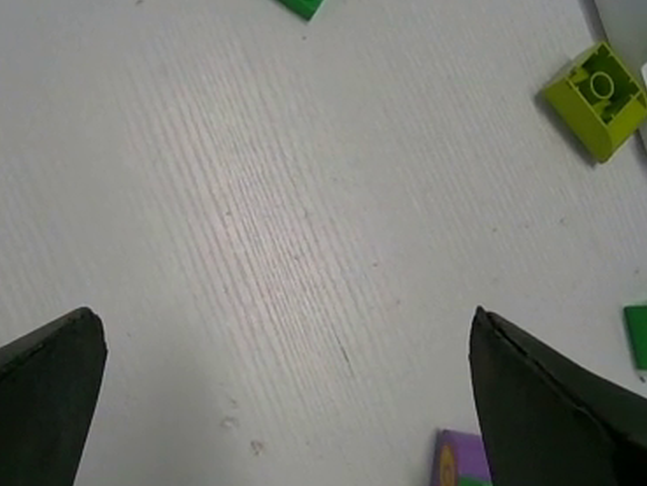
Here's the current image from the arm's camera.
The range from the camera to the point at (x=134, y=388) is 26.5 centimeters.
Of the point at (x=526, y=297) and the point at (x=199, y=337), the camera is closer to the point at (x=199, y=337).
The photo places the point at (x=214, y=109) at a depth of 29.0 centimeters.
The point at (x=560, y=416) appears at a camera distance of 9.6 centimeters.
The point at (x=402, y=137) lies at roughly 31.4 centimeters from the camera.
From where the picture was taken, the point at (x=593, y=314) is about 33.3 centimeters away.
